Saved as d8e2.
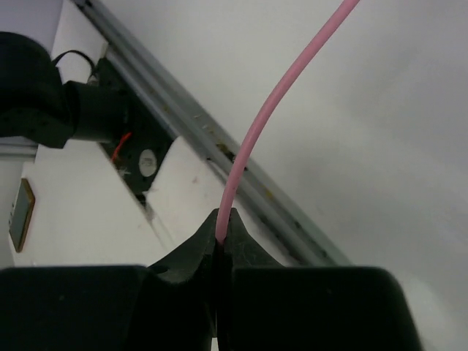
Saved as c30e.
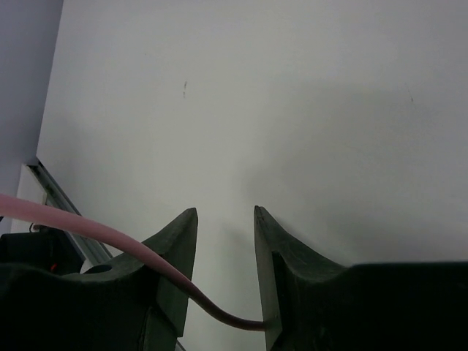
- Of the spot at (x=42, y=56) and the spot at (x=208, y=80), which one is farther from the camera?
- the spot at (x=42, y=56)
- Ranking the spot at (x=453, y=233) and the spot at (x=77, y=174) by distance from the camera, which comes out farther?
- the spot at (x=77, y=174)
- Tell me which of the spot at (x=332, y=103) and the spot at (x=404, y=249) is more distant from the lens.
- the spot at (x=332, y=103)
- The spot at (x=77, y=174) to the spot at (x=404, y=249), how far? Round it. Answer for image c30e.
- 40 cm
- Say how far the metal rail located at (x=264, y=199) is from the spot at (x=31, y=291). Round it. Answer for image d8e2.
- 19 cm
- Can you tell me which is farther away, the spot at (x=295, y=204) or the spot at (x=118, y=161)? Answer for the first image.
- the spot at (x=118, y=161)
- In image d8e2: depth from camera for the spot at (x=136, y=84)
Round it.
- 34 cm
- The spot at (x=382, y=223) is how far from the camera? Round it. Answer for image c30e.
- 13 cm
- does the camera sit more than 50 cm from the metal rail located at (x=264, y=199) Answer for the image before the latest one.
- no
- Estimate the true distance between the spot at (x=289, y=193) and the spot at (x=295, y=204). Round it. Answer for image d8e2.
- 1 cm
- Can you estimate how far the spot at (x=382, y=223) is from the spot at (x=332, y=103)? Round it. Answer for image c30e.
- 7 cm
